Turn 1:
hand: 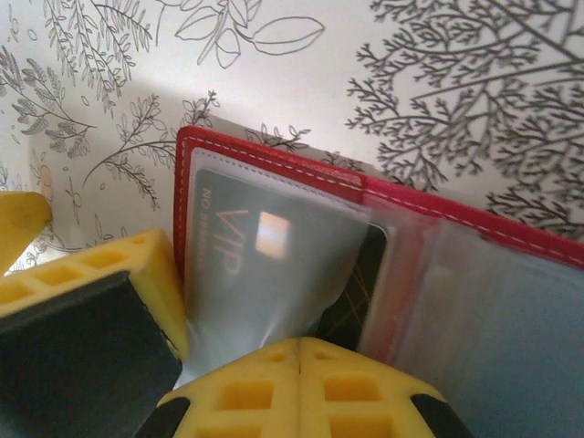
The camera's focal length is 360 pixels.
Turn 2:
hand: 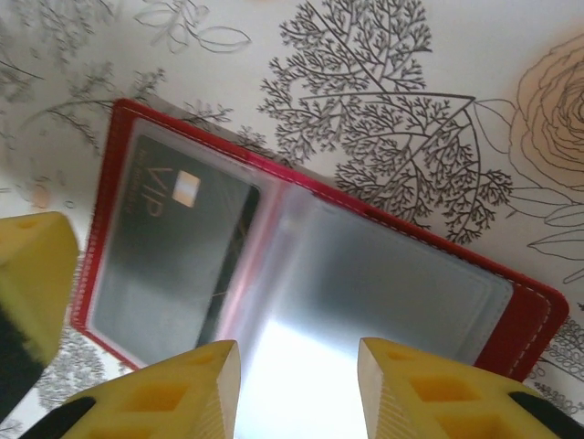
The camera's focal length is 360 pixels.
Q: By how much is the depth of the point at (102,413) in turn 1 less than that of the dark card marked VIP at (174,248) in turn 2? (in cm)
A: 5.0 cm
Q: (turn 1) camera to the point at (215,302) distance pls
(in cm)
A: 11.1 cm
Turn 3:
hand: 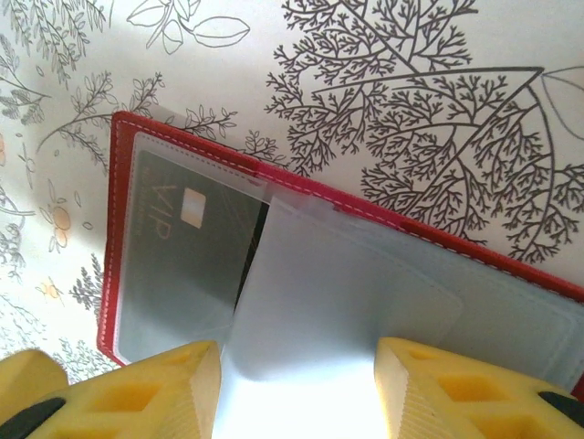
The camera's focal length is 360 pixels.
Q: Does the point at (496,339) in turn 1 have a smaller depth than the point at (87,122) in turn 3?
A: yep
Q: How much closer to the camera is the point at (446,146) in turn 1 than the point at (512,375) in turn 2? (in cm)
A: 2.9 cm
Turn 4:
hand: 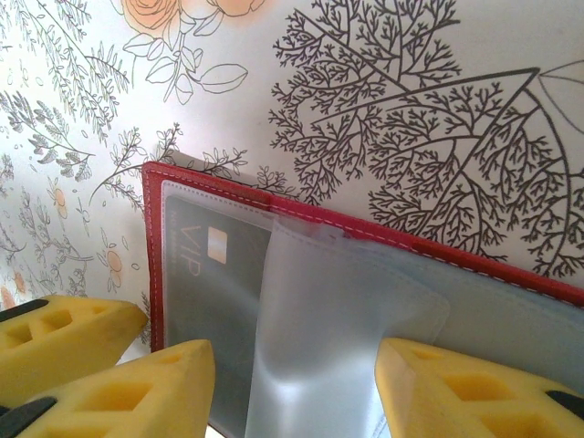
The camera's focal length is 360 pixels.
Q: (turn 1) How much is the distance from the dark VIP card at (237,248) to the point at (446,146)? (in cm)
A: 6.0 cm
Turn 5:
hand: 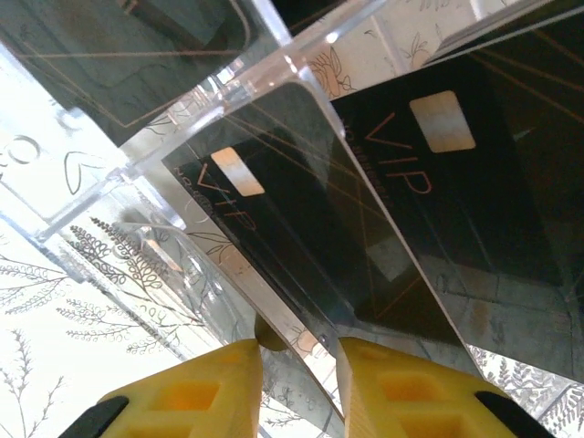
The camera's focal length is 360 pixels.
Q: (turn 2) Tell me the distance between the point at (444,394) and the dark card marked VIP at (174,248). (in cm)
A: 9.7 cm
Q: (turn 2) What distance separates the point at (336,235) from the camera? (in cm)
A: 11.4 cm
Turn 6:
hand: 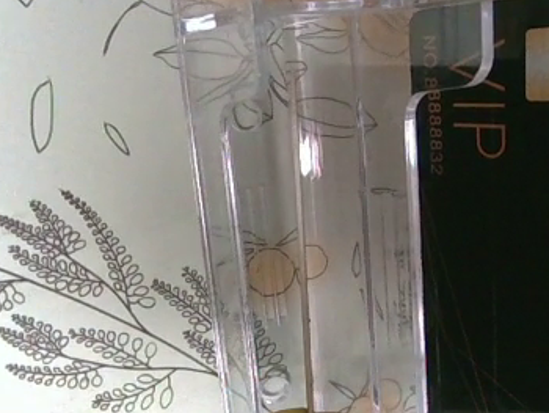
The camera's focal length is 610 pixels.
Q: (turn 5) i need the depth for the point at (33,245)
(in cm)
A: 9.9 cm
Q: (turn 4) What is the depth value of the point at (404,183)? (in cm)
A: 8.4 cm
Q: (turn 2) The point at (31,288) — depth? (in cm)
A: 8.6 cm
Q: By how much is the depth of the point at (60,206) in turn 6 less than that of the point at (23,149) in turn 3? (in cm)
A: 4.9 cm
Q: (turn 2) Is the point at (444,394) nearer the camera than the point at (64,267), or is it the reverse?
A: the point at (444,394)
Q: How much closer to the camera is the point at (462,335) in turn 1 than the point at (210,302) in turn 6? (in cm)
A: 5.9 cm
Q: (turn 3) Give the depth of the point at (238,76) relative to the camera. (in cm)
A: 10.3 cm
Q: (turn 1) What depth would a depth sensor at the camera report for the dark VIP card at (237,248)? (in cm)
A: 10.2 cm
